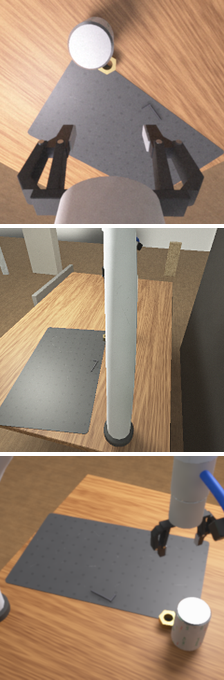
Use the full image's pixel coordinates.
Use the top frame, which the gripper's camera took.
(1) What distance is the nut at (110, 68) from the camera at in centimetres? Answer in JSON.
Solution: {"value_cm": 38}
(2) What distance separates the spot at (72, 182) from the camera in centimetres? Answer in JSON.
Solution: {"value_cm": 63}
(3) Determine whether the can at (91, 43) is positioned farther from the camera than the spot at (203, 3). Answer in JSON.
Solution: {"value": false}
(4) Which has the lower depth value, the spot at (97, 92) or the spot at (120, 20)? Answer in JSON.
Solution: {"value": "spot at (120, 20)"}
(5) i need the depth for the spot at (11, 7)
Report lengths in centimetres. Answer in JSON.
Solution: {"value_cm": 34}
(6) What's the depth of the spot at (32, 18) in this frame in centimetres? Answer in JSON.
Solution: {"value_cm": 35}
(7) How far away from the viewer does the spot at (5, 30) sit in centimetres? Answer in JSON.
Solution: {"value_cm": 36}
